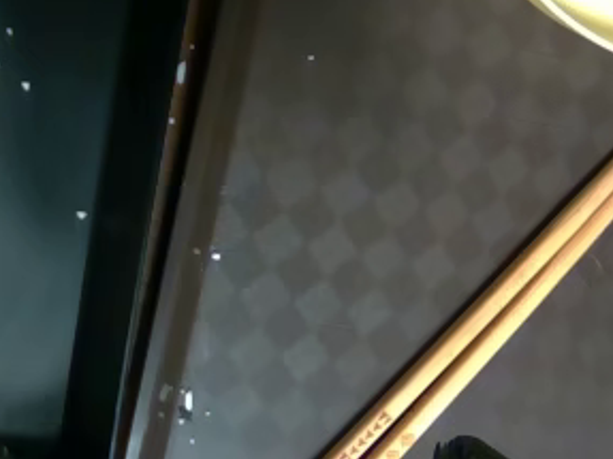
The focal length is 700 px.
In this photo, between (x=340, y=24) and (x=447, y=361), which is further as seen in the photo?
(x=447, y=361)

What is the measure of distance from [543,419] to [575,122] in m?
0.103

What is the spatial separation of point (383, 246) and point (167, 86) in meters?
0.088

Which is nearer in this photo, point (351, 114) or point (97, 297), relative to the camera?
point (97, 297)

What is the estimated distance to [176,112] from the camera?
0.186 m

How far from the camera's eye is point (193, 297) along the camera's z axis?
0.662ft

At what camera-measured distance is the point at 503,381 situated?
0.806ft

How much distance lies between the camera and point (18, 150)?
0.178 metres

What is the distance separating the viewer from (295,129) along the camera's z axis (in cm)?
20.4

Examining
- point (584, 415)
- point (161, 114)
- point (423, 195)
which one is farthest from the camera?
point (584, 415)

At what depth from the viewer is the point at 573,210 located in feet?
0.791

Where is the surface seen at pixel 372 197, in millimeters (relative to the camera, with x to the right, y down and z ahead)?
(19, -10, 217)

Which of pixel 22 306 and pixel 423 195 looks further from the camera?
pixel 423 195

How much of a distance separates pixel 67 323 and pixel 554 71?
0.169 metres

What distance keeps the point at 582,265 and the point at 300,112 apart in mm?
115

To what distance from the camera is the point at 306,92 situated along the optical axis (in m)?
0.203

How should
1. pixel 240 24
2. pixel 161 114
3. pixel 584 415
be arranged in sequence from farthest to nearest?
pixel 584 415, pixel 240 24, pixel 161 114

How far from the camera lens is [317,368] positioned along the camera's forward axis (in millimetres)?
220

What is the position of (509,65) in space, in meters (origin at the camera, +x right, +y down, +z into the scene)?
(0.062, -0.051, 0.225)

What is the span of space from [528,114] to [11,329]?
6.73 inches

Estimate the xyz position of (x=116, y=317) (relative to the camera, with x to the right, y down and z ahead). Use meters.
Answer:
(-0.051, 0.023, 0.180)

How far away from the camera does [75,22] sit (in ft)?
0.582
